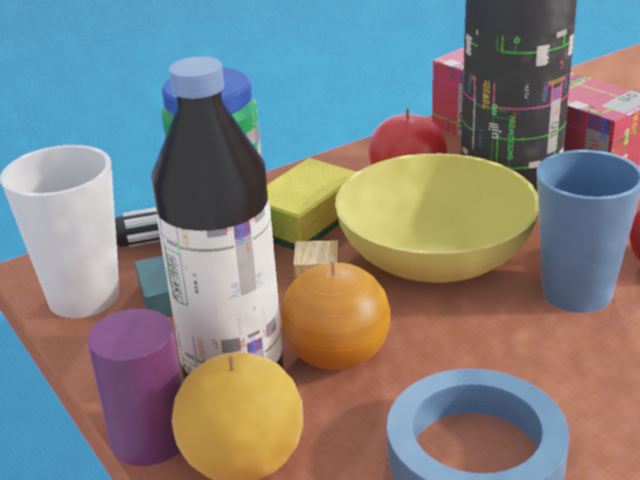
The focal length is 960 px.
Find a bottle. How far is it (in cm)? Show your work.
Location: (215, 225)
Edges: (158, 221), (269, 209)
Size in pixels = sqrt((269 - 158)^2 + (221 - 209)^2) = 112 px
Real size: about 6.7 cm
Depth = focal length * real size / size in pixels = 960 * 6.7 / 112 = 57.4 cm
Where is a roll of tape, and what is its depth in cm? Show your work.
Location: (477, 400)
Edges: (387, 424), (567, 424)
Size in pixels = 567 - 387 = 180 px
Real size: about 10.5 cm
Depth = focal length * real size / size in pixels = 960 * 10.5 / 180 = 56.0 cm
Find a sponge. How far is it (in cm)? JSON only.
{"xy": [305, 202], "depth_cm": 78.1}
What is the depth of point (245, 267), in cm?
58.5
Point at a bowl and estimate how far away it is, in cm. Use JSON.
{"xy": [437, 215], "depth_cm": 80.6}
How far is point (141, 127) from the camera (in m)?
2.548
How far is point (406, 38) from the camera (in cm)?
301.5
